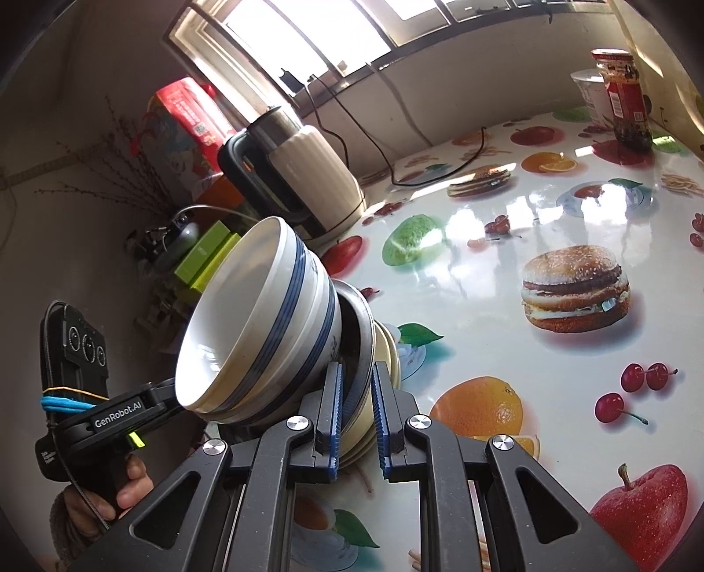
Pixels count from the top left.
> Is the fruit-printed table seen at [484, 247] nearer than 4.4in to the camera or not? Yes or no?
no
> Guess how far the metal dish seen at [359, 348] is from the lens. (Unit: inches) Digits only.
5.0
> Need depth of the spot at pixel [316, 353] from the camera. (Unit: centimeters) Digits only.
11.1
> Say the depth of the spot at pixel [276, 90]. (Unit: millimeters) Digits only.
493
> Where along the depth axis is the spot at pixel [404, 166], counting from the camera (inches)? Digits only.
19.2
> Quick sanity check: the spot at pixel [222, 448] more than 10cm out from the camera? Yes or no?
no
